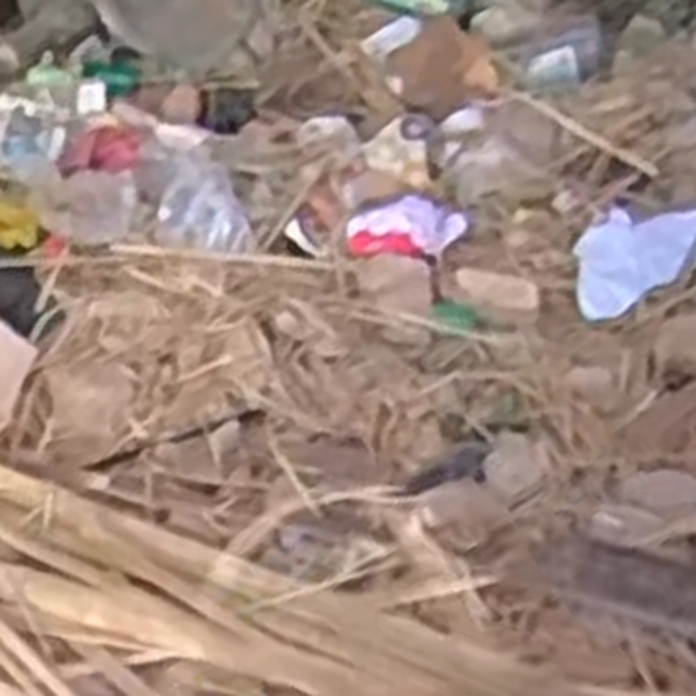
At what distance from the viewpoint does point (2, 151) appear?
1.514 metres

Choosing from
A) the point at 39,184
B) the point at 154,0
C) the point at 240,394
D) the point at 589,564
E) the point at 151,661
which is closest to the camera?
the point at 589,564

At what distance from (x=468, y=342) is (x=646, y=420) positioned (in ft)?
0.504

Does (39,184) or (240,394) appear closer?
(240,394)

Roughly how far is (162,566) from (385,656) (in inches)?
6.65

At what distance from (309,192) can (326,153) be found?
0.049 metres

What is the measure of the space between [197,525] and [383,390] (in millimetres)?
222

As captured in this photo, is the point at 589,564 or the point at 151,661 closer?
the point at 589,564

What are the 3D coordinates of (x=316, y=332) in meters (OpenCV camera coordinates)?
(-0.027, -0.013, 1.303)

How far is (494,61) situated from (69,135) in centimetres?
43.8

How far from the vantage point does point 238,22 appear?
166.4 centimetres

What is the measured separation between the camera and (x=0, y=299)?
4.382 feet

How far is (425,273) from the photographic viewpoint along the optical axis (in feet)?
4.409

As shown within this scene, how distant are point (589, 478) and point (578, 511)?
0.031 metres

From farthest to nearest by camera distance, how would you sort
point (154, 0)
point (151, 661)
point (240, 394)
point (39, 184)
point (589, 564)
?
point (154, 0), point (39, 184), point (240, 394), point (151, 661), point (589, 564)

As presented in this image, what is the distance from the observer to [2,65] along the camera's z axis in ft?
5.121

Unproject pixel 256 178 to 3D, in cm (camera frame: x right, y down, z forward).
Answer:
(-8.8, -16.3, 146.6)

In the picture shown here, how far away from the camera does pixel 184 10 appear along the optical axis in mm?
1652

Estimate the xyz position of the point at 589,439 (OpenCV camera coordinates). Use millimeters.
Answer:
(186, 71, 1213)

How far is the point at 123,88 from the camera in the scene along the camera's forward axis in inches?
62.06

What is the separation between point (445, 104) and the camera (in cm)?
157.3

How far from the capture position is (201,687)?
40.51 inches
